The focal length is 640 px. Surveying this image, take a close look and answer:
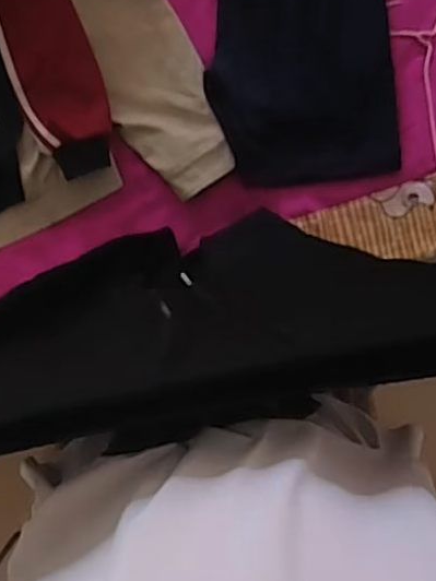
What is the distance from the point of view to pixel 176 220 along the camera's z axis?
99.6cm

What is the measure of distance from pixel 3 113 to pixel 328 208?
505 millimetres

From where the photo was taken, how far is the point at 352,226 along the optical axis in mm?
1032

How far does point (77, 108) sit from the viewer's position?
90.6cm

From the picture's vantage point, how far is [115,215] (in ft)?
3.210

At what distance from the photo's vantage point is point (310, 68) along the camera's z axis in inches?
38.69

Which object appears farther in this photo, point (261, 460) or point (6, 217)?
point (6, 217)

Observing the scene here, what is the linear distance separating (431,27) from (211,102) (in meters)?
0.358

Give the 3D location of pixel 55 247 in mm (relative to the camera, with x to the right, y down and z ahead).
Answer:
(-248, -66, 966)

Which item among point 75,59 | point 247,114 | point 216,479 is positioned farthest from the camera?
point 247,114

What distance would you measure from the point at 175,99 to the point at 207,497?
71.0 cm

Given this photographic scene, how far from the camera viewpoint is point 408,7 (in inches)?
39.96

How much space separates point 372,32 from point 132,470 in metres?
0.817

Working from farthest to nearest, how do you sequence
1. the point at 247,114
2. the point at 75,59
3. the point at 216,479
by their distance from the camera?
the point at 247,114
the point at 75,59
the point at 216,479

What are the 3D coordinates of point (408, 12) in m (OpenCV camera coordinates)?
(0.288, -0.425, 1.016)

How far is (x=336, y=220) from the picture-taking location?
1024 millimetres

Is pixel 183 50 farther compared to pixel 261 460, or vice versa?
pixel 183 50

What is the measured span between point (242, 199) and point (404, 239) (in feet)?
0.887

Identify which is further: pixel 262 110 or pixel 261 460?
pixel 262 110

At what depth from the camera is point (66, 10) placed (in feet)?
2.854

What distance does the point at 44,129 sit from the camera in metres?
0.897

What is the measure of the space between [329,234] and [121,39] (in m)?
0.425

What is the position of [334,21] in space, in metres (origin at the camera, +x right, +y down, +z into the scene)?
(0.171, -0.399, 0.977)
